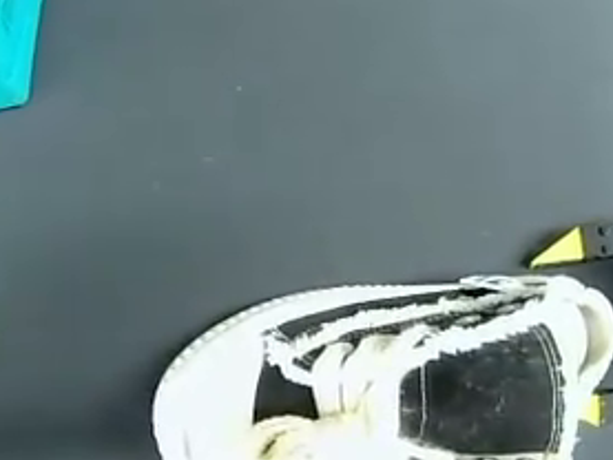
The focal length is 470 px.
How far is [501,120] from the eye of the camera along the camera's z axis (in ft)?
0.992

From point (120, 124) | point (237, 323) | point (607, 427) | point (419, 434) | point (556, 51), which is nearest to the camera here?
point (419, 434)

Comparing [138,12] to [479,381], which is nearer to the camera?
[479,381]

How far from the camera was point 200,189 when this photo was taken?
0.817 ft

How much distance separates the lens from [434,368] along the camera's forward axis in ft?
0.551

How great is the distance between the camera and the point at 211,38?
0.269 metres

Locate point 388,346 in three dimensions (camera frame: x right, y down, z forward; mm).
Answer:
(31, 43, 170)

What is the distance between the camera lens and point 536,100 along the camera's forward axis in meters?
0.315

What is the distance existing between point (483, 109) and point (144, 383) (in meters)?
0.273

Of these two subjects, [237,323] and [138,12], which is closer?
[237,323]

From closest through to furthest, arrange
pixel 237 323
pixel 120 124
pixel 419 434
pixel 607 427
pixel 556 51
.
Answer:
1. pixel 419 434
2. pixel 237 323
3. pixel 120 124
4. pixel 607 427
5. pixel 556 51

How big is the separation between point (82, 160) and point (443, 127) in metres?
0.218

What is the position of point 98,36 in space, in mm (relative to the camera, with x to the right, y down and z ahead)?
(-127, -127, 256)

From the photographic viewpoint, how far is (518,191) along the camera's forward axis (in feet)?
0.963

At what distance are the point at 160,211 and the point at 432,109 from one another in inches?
7.04

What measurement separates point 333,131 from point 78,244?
156 millimetres

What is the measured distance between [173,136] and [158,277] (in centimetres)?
8.0

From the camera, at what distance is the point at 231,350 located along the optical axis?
7.67 inches

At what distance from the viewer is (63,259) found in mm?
226

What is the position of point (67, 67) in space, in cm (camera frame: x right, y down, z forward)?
(-14.2, -10.6, 24.8)

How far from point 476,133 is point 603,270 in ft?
0.464

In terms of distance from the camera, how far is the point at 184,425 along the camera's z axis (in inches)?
7.31

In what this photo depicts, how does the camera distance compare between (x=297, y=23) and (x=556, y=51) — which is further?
(x=556, y=51)
